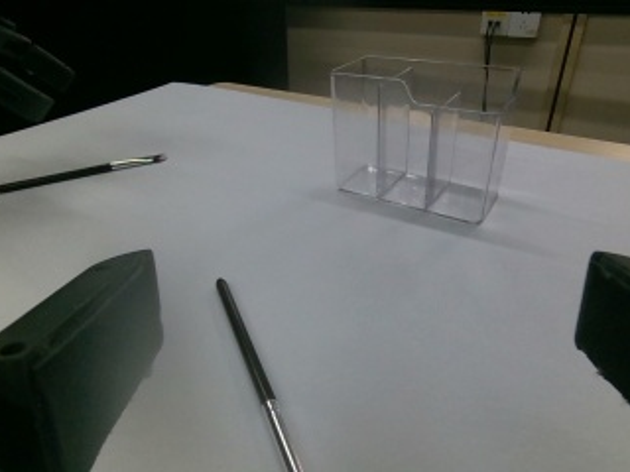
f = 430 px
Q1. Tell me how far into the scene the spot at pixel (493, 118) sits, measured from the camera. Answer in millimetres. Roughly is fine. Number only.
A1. 270

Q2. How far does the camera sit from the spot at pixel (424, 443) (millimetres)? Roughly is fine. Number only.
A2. 182

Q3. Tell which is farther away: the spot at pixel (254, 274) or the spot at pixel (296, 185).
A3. spot at pixel (296, 185)

